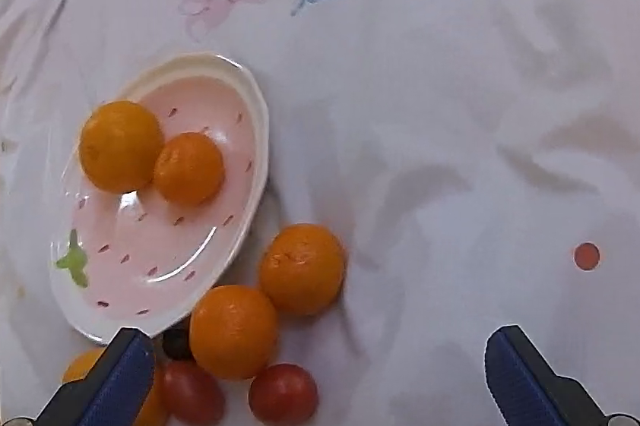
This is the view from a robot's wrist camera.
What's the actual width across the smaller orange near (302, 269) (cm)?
around 3.9 centimeters
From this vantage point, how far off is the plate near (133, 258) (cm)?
around 29.7 centimeters
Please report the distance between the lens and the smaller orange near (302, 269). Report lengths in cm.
around 20.6 centimeters
